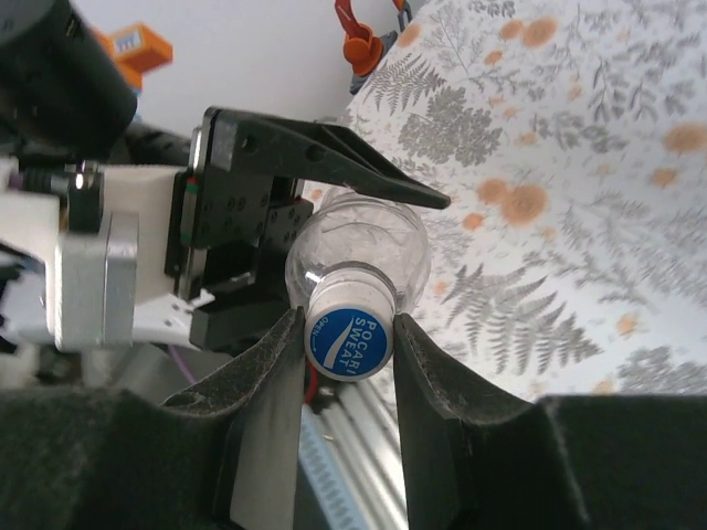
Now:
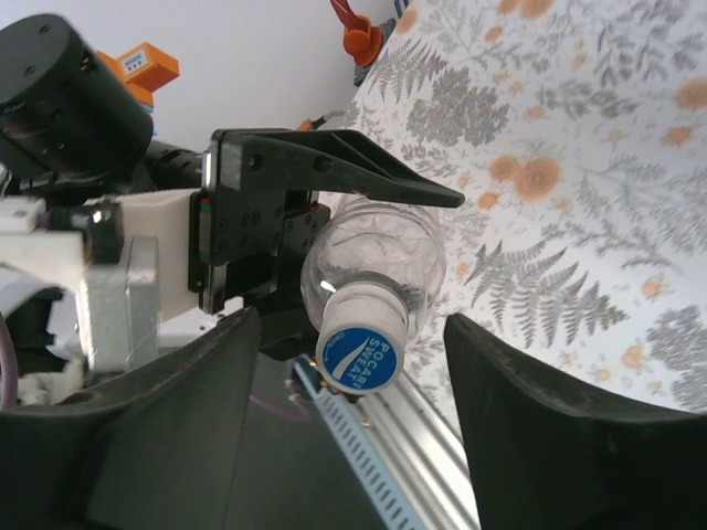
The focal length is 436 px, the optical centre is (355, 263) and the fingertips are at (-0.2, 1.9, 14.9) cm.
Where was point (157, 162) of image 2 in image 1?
[138, 141]
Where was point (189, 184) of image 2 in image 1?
[174, 164]
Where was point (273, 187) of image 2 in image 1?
[264, 171]
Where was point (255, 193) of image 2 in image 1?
[245, 177]
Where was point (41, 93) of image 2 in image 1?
[19, 49]
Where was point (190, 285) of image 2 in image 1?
[167, 268]
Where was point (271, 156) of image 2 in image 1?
[265, 139]
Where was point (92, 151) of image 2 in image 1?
[68, 122]
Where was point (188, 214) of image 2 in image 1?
[171, 193]
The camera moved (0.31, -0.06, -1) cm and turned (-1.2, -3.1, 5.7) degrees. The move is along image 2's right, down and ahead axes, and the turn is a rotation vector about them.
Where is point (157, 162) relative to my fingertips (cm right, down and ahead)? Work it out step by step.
Match in image 1: (138, 141)
Lens distortion: small
With the camera's turn undone = (138, 141) rotated by (1.2, 3.1, -5.7) degrees = (154, 155)
Parallax in y = 155 - 162 = -7 px, too small to triangulate
Depth by eye ≈ 23.8 cm
Right of the camera = (x - centre x) × depth / focal length = (157 - 355) × 23.8 / 436 = -10.8 cm
Down from the camera = (y - centre y) × depth / focal length = (162 - 263) × 23.8 / 436 = -5.5 cm
From the fingertips = (right, down, depth) - fingertips = (-10.8, -5.5, 23.8) - (-0.2, 1.9, 14.9) = (-10.6, -7.4, 8.9) cm
Would the fingertips close on that exact spot? no
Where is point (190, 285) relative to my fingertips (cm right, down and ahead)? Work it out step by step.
Match in image 1: (167, 268)
Lens distortion: small
With the camera's turn undone = (167, 268) rotated by (1.2, 3.1, -5.7) degrees = (195, 276)
Parallax in y = 276 - 285 = -9 px, too small to triangulate
Depth by eye ≈ 20.7 cm
Right of the camera = (x - centre x) × depth / focal length = (190 - 355) × 20.7 / 436 = -7.8 cm
Down from the camera = (y - centre y) × depth / focal length = (285 - 263) × 20.7 / 436 = 1.0 cm
From the fingertips = (right, down, depth) - fingertips = (-7.8, 1.0, 20.7) - (-0.2, 1.9, 14.9) = (-7.6, -0.9, 5.8) cm
Would the fingertips close on that exact spot? no
